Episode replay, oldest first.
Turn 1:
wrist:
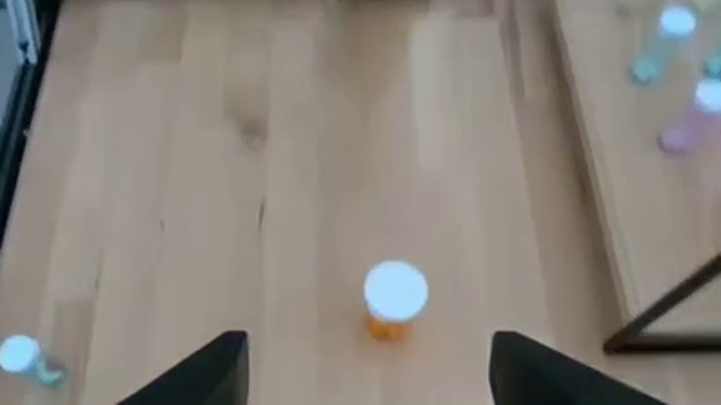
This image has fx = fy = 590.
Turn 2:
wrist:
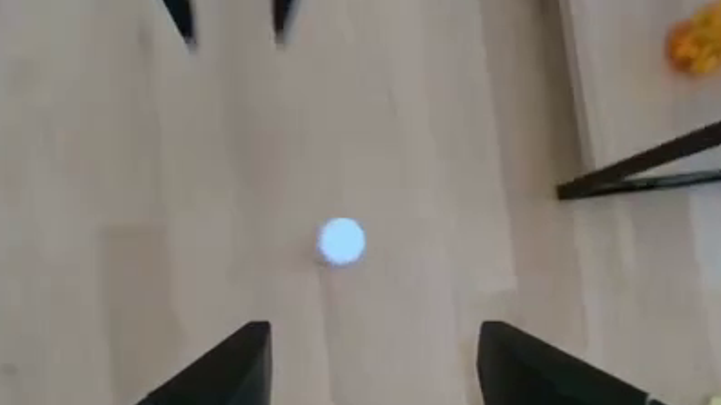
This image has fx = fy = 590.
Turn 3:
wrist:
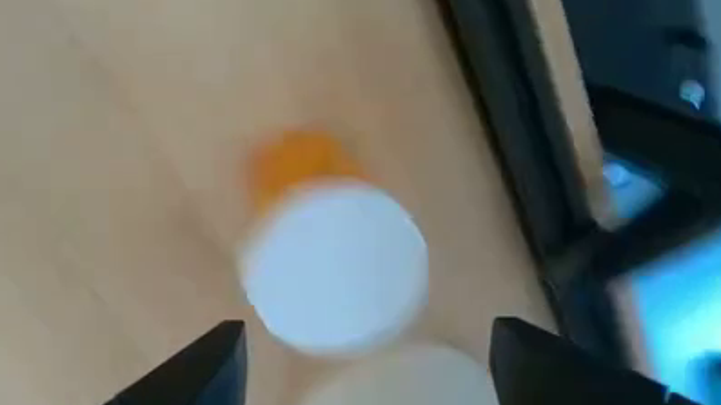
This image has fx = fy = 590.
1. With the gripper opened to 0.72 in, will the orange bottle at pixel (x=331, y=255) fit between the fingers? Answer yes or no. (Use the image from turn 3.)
No
